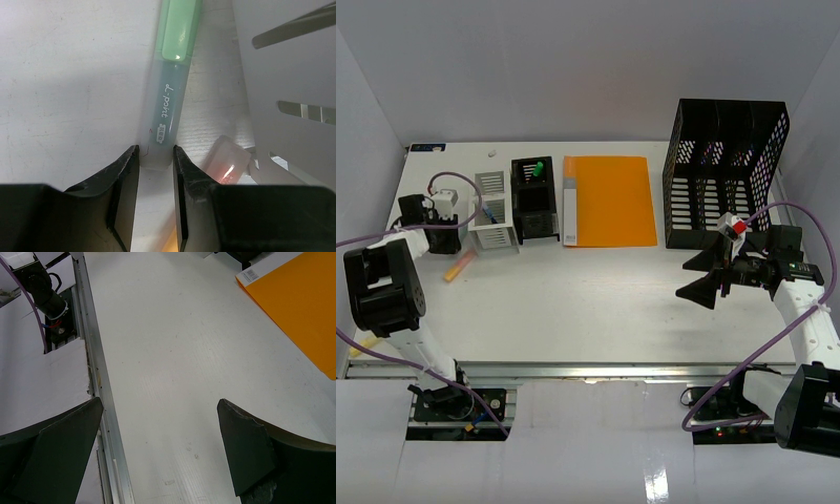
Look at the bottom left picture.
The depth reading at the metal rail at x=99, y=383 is 0.415 m.
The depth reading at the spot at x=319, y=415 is 0.256 m.
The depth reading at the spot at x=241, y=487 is 0.105 m.
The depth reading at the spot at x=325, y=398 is 0.262 m.
